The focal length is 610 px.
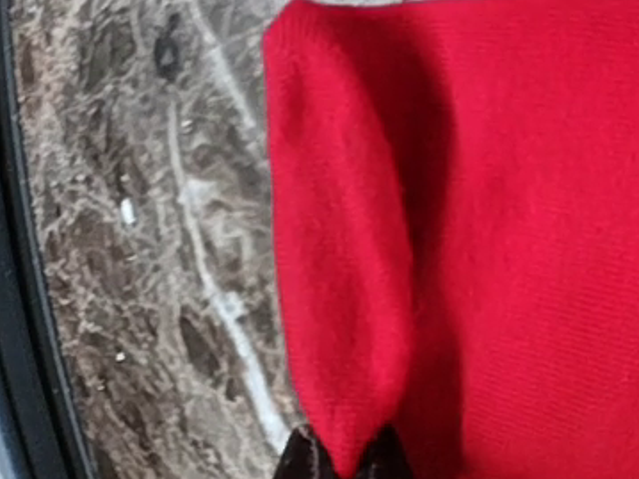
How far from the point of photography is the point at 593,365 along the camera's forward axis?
6.7 centimetres

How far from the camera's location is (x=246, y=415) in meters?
0.110

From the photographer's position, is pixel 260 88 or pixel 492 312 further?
pixel 260 88

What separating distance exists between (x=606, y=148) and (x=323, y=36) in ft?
0.123

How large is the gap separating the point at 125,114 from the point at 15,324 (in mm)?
83

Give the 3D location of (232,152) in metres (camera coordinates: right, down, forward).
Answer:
(-0.015, -0.015, 0.102)

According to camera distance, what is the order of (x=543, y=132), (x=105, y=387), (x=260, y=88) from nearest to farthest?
(x=543, y=132)
(x=260, y=88)
(x=105, y=387)

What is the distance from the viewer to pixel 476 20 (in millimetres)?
72

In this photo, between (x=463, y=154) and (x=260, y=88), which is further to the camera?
(x=260, y=88)

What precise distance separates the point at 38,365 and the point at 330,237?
0.119m

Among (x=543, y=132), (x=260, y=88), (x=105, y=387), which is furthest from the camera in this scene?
(x=105, y=387)

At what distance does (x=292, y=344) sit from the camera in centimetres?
8.2

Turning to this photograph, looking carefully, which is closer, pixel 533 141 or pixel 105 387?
pixel 533 141

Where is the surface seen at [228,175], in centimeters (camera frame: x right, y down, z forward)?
(-1.5, -1.1, 10.3)

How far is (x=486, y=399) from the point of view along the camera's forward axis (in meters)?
0.076

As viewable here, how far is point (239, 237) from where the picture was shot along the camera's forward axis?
0.340 ft

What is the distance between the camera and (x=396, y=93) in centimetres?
7.8

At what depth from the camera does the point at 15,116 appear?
146mm

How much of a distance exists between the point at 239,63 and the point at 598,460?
8.1 cm

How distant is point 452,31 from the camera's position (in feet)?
0.243

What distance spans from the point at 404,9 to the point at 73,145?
0.282 ft

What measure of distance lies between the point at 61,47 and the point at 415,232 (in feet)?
0.322

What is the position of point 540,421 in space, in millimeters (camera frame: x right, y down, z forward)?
(28, 23, 71)
